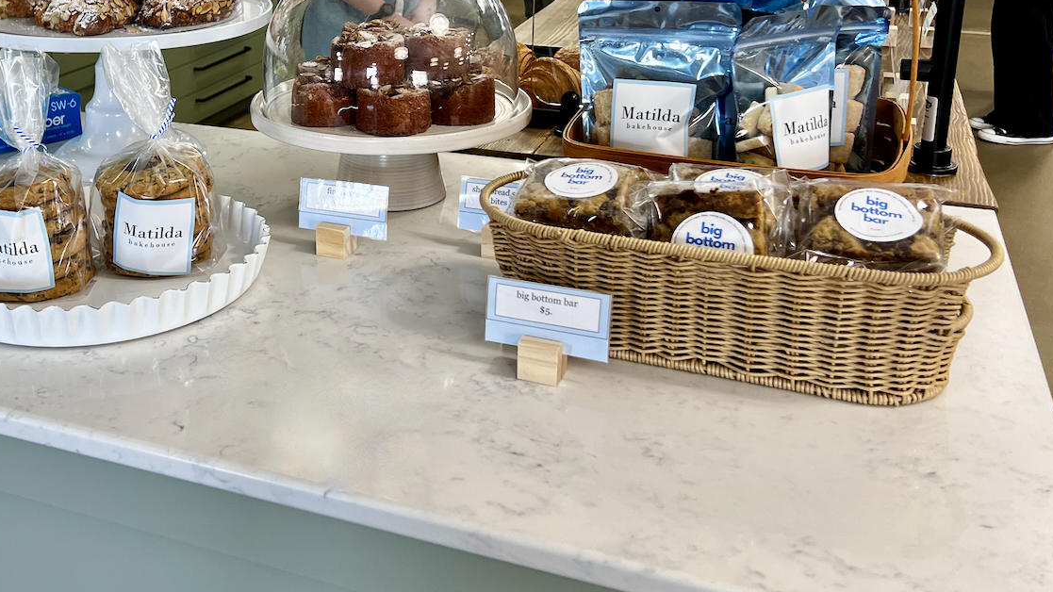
How far apart, point to point, are the white cake stand at 105,104 and the cookie in plastic bag at 24,189?
(A) 0.6 feet
(B) 1.1 feet
(C) 0.4 feet
(B)
How far apart, point to point, are the white fluted paper tray at 107,307 and the wicker basket at 756,312?
(A) 1.8 feet
(B) 3.2 feet
(A)
How far apart, point to point, are the surface at 732,390 and the surface at 39,186?
(A) 3.4 feet
(B) 5.7 feet
(C) 2.0 feet
(D) 1.2 feet
(C)
